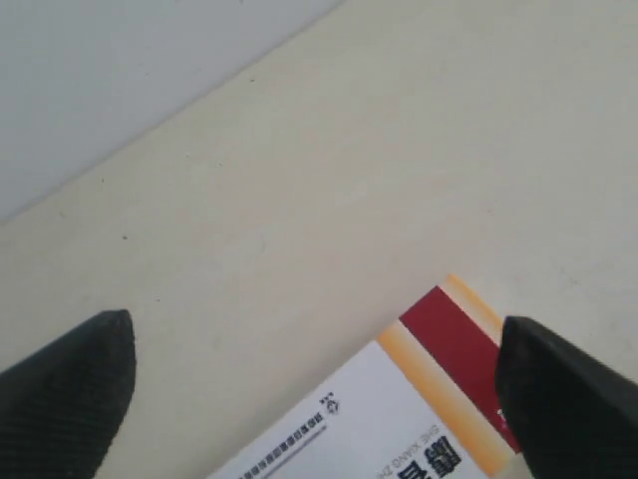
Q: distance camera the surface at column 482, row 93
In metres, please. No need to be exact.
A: 0.27 m
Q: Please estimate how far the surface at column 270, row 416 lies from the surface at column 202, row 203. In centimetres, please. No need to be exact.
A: 13 cm
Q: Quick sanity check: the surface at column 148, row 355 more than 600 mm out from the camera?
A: no
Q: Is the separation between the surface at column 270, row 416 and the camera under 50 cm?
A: yes
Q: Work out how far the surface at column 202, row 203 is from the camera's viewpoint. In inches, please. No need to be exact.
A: 11 in
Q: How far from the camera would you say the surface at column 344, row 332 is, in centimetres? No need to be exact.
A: 22 cm
